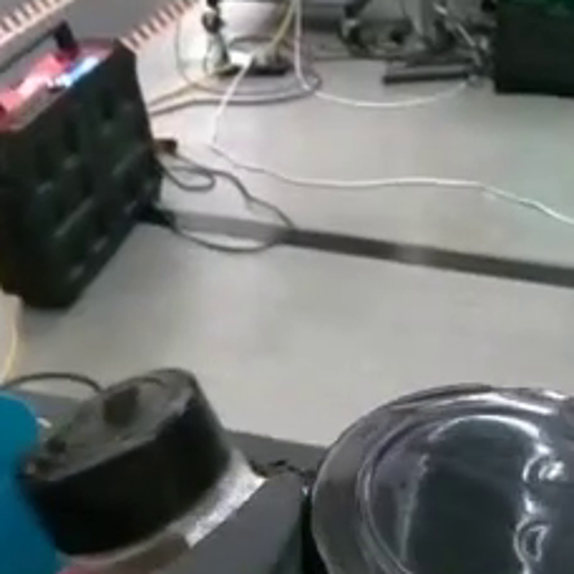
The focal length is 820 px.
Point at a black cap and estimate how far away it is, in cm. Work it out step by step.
Location: (127, 467)
Endpoints: (40, 513), (215, 413)
Size in pixels = sqrt((215 - 40)**2 + (513 - 413)**2) = 202 px
Actual size ~ 3.6 cm
Depth = focal length * actual size / size in pixels = 820 * 3.6 / 202 = 14.6 cm
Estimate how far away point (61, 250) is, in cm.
170.7
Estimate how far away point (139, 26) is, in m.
2.71
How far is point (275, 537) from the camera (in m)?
0.09
